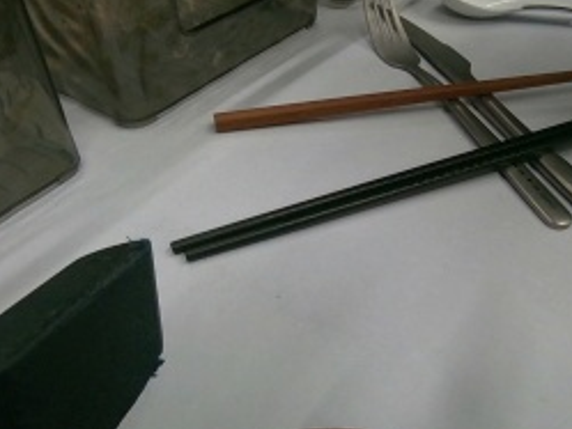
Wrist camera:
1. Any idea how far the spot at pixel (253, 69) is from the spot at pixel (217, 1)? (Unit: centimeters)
About 4.2 centimeters apart.
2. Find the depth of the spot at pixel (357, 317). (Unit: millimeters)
About 162 millimeters.
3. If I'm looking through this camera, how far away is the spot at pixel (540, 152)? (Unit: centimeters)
I'd estimate 21.1 centimeters.
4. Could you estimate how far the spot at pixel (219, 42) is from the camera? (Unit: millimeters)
Looks like 249 millimeters.
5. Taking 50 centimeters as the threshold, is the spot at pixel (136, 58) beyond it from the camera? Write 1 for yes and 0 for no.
0
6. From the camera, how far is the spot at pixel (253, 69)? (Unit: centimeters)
Roughly 26.9 centimeters.
